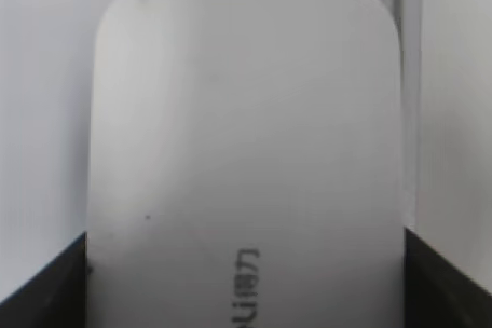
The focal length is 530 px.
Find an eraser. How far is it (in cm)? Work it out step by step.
Pixel: (247, 149)
Edge pixels: (89, 202), (400, 202)
Apparent span = 400 - 89 = 311 px
Physical span: about 6.1 cm
Distance = focal length * physical span / apparent span = 530 * 6.1 / 311 = 10.4 cm
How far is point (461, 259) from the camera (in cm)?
15.6
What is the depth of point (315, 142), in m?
0.106
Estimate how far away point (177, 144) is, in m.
0.105
